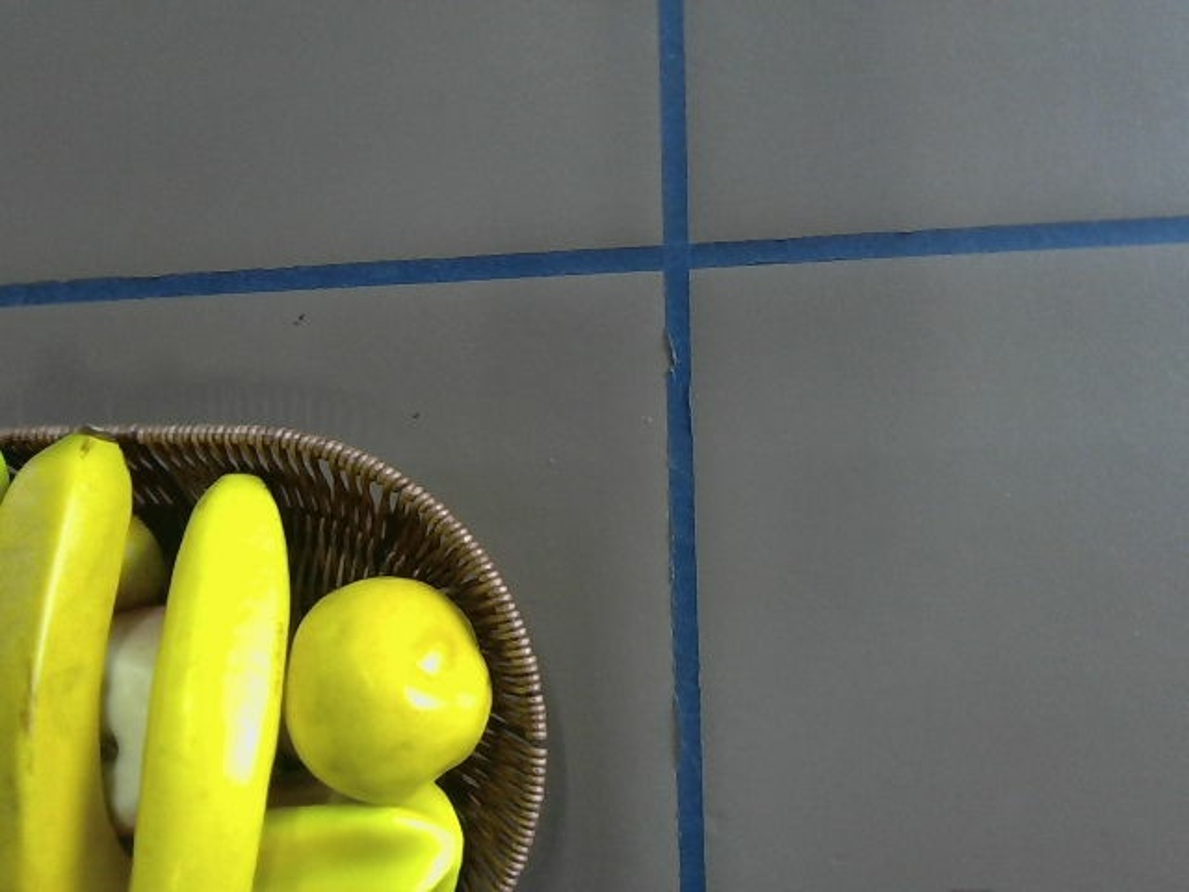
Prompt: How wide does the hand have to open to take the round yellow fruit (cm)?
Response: 7.0 centimetres

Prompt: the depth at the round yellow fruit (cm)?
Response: 28.3 centimetres

